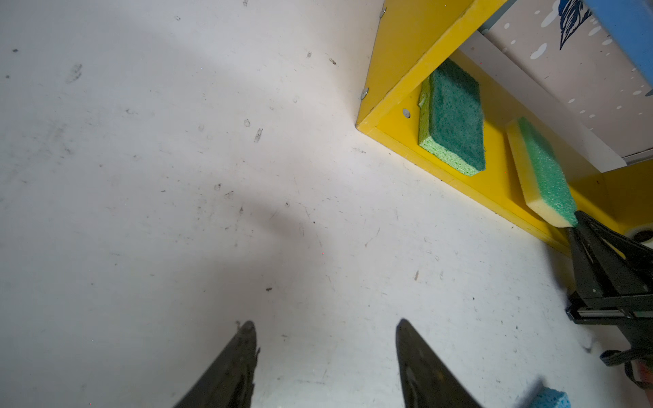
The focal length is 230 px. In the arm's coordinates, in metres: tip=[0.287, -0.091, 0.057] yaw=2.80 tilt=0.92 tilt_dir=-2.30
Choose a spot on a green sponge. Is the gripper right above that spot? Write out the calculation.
Green sponge: at (547, 194)
Spot straight below the gripper: (289, 318)
Gap right in the image ≈ 0.255 m
Gap up in the image ≈ 0.101 m
Image right, in the arm's axes = (cos(yaw), sin(yaw)) = (cos(2.80), sin(2.80)) = (-0.942, 0.335)
Image up, in the arm's axes = (-sin(yaw), cos(yaw)) = (-0.335, -0.942)
Move = gap right × image right + gap up × image up = 0.255 × (-0.942, 0.335) + 0.101 × (-0.335, -0.942) = (-0.274, -0.010) m
Target = tip + move = (0.287, -0.091) + (-0.274, -0.010) = (0.013, -0.101) m
Distance to move = √((-0.274)² + (-0.010)²) = 0.274 m
Lined up (within 0.02 m)? 0.274 ≥ 0.02, so no
